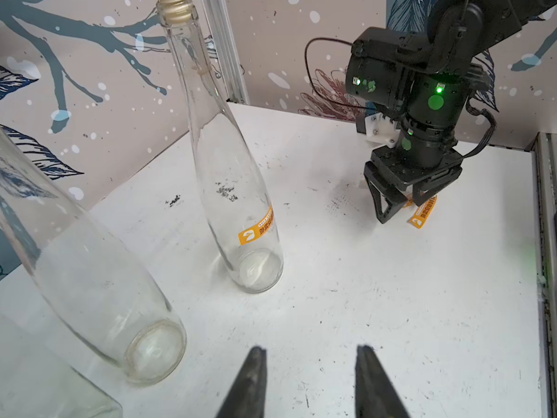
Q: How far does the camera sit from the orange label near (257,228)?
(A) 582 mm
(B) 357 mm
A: (B) 357 mm
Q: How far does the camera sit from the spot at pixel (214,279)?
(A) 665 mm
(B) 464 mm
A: (B) 464 mm
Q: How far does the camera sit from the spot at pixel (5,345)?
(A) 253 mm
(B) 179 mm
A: (A) 253 mm
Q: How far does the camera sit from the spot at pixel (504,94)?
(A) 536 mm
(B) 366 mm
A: (A) 536 mm
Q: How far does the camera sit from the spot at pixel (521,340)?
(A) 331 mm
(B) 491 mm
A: (A) 331 mm
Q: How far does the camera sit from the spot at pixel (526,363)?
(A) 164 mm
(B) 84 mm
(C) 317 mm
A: (C) 317 mm
